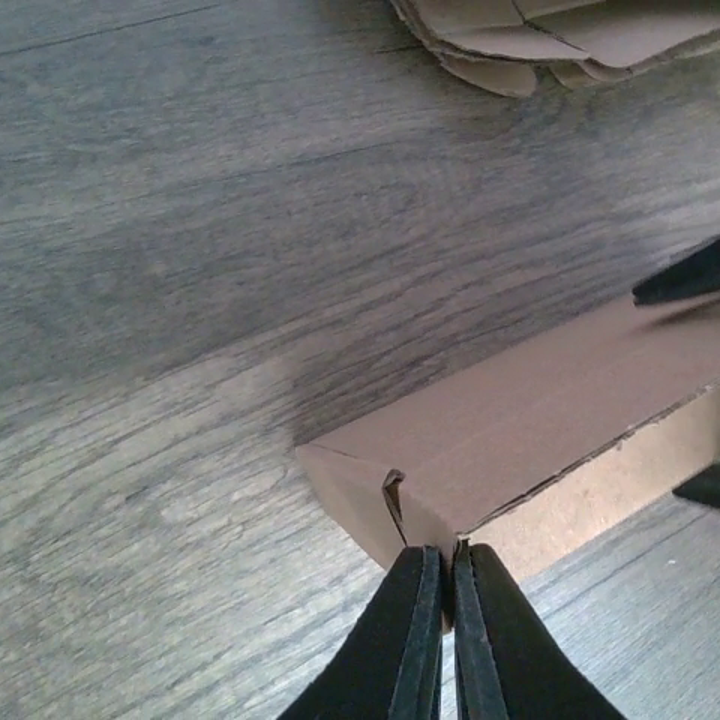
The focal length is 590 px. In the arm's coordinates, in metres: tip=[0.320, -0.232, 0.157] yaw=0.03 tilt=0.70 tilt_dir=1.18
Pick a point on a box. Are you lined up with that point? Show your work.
Box: at (543, 443)
Going straight down, the gripper lands at: (326, 521)
Error right in the image ≈ 0.029 m
Error up in the image ≈ 0.023 m
Image right, in the arm's axes = (cos(yaw), sin(yaw)) = (cos(0.03), sin(0.03)) = (1.000, 0.030)
Image up, in the arm's axes = (-sin(yaw), cos(yaw)) = (-0.030, 1.000)
Move = error right × image right + error up × image up = 0.029 × (1.000, 0.030) + 0.023 × (-0.030, 1.000) = (0.028, 0.024) m
New position = tip + move = (0.320, -0.232) + (0.028, 0.024) = (0.348, -0.208) m
Distance to move = √(0.028² + 0.024²) = 0.037 m
Lined up (within 0.02 m)? 0.037 ≥ 0.02, so no
